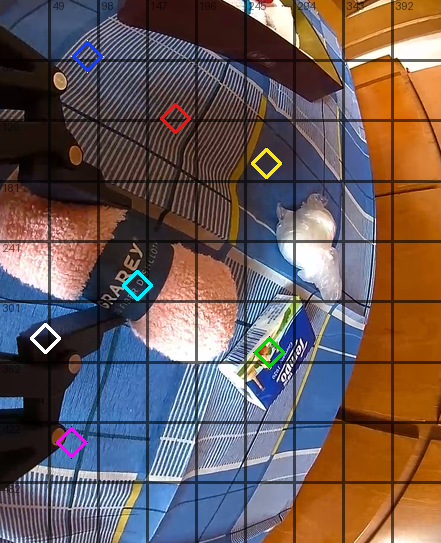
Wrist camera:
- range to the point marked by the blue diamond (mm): 101
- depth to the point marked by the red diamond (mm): 144
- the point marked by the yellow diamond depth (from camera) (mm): 196
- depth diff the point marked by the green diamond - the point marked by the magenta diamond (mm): 56
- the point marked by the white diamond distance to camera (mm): 62
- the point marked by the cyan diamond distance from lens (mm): 94
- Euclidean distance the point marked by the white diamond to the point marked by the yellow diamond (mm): 195
